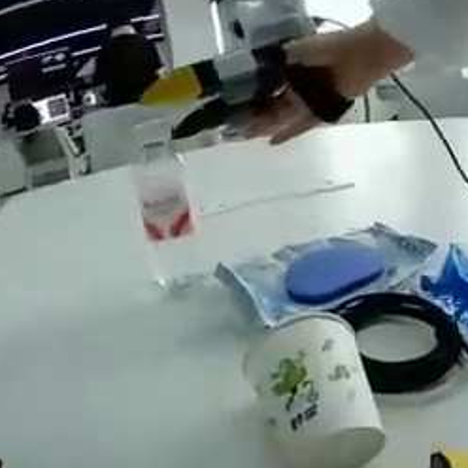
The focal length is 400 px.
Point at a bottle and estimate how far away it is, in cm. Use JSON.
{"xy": [168, 216], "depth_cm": 37.1}
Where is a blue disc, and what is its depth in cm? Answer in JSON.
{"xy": [323, 276], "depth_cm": 37.8}
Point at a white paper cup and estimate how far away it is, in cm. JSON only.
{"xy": [302, 367], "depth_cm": 21.0}
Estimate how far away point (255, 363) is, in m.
0.240
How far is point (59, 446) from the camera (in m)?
0.254
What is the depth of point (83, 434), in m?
0.262
